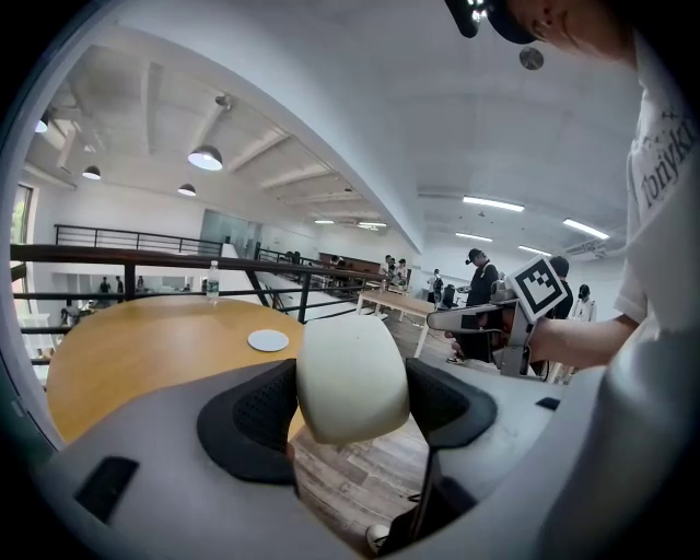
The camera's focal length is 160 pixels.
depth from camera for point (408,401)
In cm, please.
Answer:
Maybe 9.6 cm.
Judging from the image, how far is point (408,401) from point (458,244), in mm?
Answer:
Around 7376 mm, point to point.
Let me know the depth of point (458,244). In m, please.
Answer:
5.894 m, roughly.
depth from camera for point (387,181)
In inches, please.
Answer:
105.0 in or so.
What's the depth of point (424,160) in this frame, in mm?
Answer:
Estimated at 2848 mm.
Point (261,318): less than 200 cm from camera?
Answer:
yep
